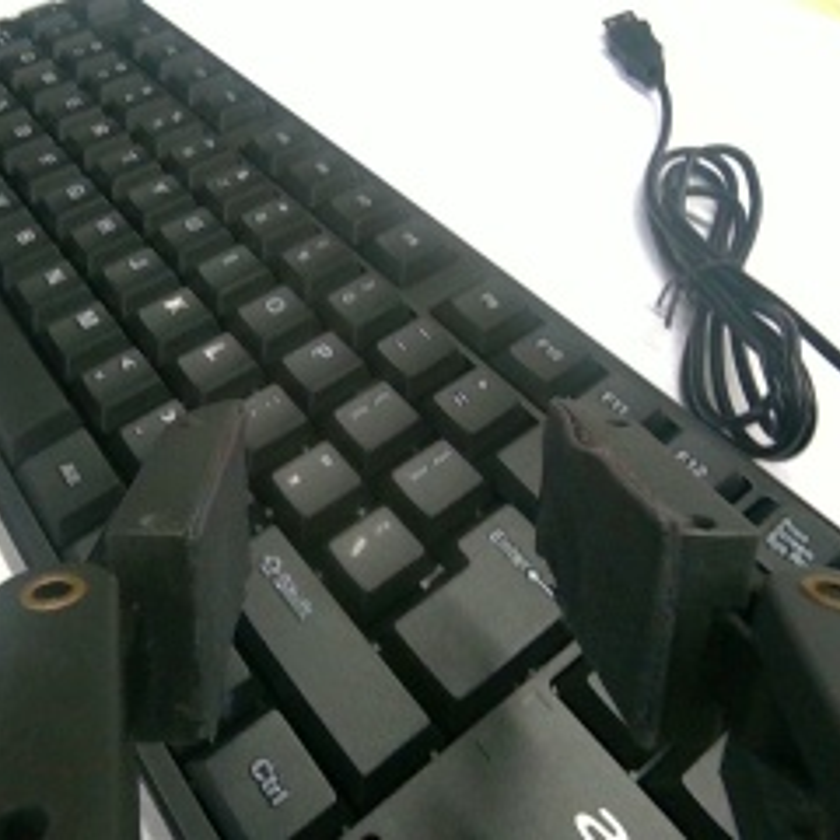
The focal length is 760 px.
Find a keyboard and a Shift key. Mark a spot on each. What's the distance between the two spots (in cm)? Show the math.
Keyboard: pixel (141, 253), depth ≈ 19.1 cm
Shift key: pixel (362, 726), depth ≈ 12.2 cm
Offset across the image ≈ 10.5 cm
Depth offset = 19.1 - 12.2 = 6.9 cm
Straight-line distance = sqrt(offset across the image^2 + depth offset^2) = sqrt(10.5^2 + 6.9^2) = 12.6 cm
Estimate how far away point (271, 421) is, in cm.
15.8
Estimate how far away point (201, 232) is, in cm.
19.5
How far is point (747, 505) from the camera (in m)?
0.14
